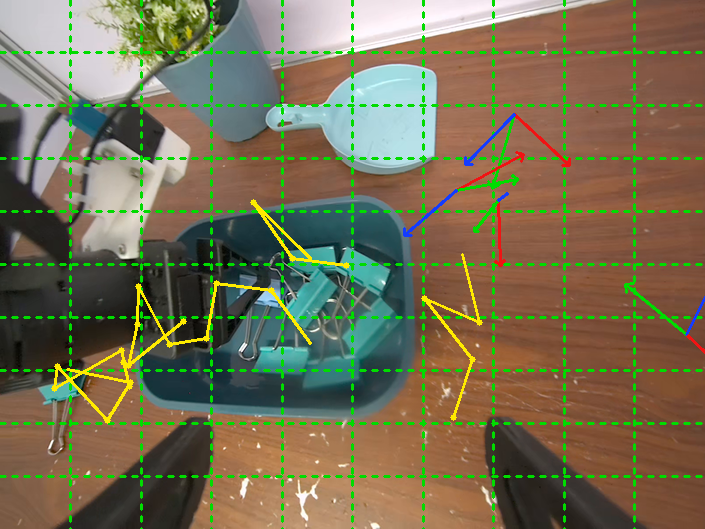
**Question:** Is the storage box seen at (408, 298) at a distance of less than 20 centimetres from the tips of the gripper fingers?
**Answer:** Yes.

